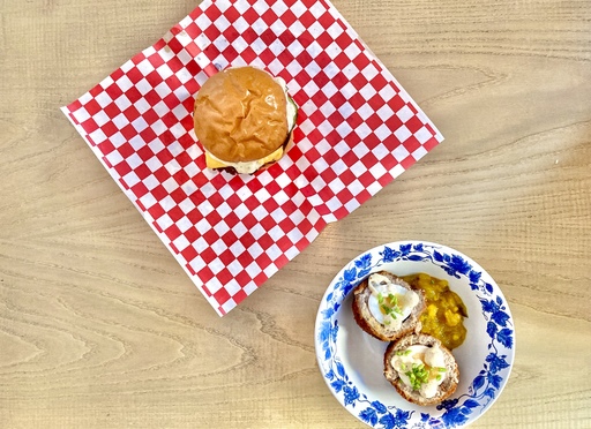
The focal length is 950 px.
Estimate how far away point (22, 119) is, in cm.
100.9
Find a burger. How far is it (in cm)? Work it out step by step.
Pixel: (244, 119)
Edge pixels: (234, 172), (252, 67)
Span in pixels = √((252 - 234)² + (172 - 67)²) = 107 px
Real span ≈ 10.7 cm
Distance = focal length · real span / span in pixels = 950 · 10.7 / 107 = 95.0 cm
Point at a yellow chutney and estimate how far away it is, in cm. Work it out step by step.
Pixel: (441, 309)
Edge pixels: (420, 272), (459, 345)
Span in pixels = √((459 - 420)² + (345 - 272)²) = 83 px
Real span ≈ 8.4 cm
Distance = focal length · real span / span in pixels = 950 · 8.4 / 83 = 96.1 cm
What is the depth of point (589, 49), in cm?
99.0
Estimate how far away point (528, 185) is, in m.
0.990
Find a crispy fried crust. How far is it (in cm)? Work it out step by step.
Pixel: (409, 390)
Edge pixels: (388, 346), (453, 392)
Span in pixels = √((453 - 388)² + (392 - 346)²) = 80 px
Real span ≈ 7.9 cm
Distance = focal length · real span / span in pixels = 950 · 7.9 / 80 = 93.8 cm
